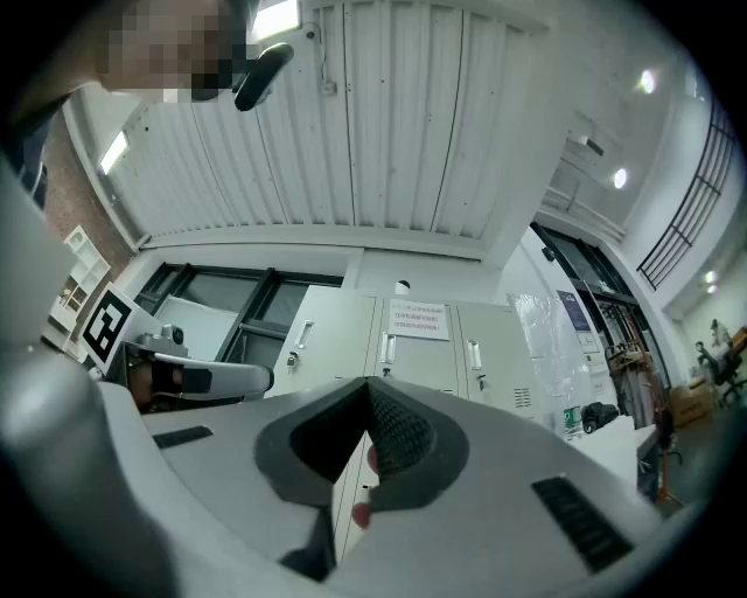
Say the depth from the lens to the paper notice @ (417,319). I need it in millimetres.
621 millimetres

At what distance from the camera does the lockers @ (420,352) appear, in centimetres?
54.6 centimetres

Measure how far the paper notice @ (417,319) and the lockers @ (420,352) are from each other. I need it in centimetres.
12.3 centimetres

